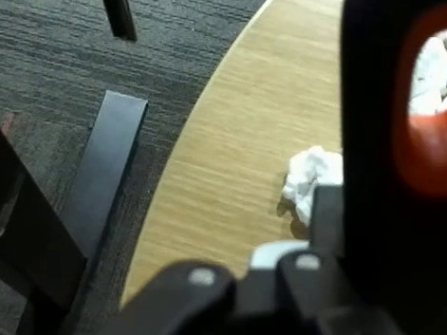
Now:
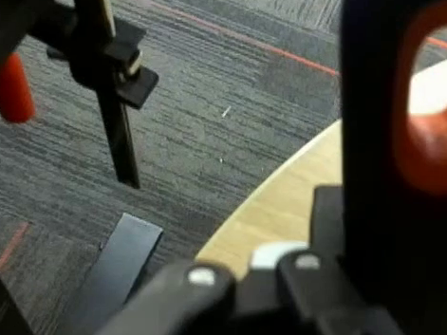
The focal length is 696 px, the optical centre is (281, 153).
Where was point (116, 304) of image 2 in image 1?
[113, 181]
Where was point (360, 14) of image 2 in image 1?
on the gripper
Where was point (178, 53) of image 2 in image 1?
out of view
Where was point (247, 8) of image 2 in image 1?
out of view
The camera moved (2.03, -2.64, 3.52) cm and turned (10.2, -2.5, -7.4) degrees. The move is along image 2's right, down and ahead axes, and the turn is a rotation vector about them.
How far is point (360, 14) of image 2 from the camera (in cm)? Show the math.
Match in image 1: it moves with the camera, so can't triangulate
Depth by eye ≈ 10.6 cm
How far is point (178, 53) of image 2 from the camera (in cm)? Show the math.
Match in image 1: out of view, so can't triangulate
Depth by eye ≈ 142.9 cm
